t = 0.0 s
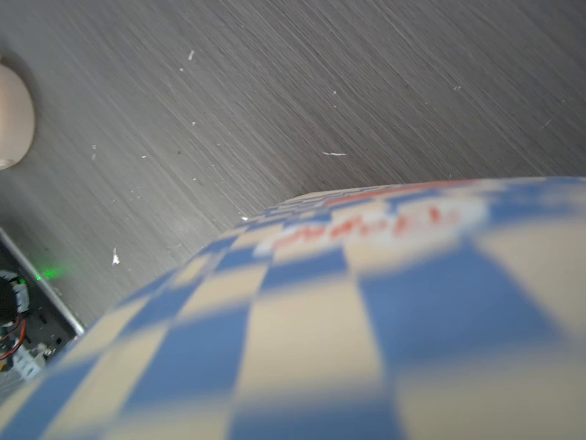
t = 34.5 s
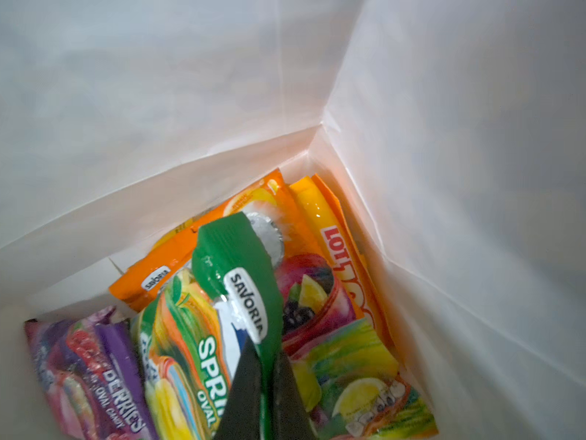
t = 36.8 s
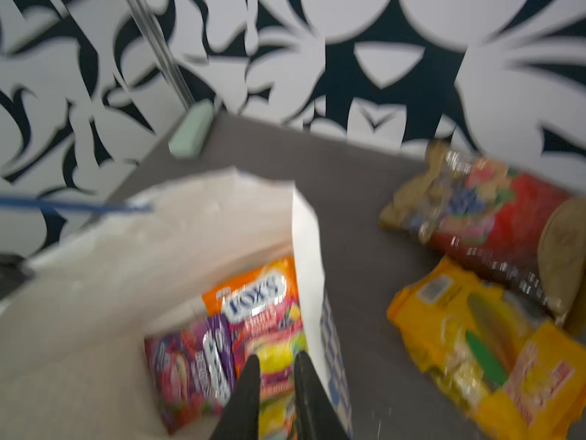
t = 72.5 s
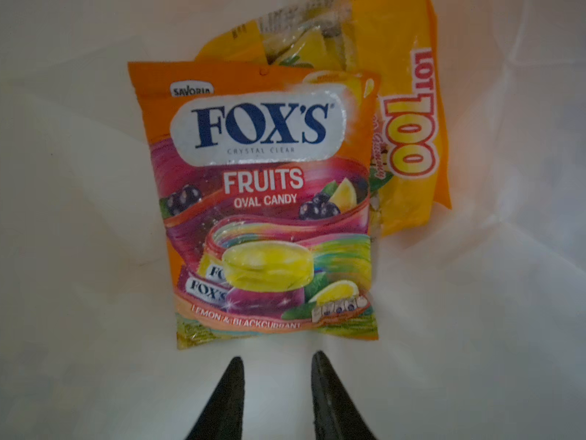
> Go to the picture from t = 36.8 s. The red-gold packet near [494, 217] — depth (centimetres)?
The depth is 35.7 cm.
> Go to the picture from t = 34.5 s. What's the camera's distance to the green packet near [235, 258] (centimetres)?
I'd estimate 8.6 cm.
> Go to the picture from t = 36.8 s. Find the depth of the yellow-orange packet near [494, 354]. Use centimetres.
Close to 28.8 cm.
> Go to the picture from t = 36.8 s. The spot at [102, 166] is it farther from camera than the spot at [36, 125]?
Yes.
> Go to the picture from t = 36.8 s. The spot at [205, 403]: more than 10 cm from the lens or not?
Yes.
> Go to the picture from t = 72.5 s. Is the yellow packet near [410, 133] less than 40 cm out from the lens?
Yes.
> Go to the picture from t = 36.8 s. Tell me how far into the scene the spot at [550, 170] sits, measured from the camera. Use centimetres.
Maybe 45.5 cm.
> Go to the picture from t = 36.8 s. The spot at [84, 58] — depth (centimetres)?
Depth: 54.2 cm.
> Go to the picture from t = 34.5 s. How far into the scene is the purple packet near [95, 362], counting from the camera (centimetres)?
14.9 cm.
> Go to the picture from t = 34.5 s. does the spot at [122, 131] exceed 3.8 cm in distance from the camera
Yes.
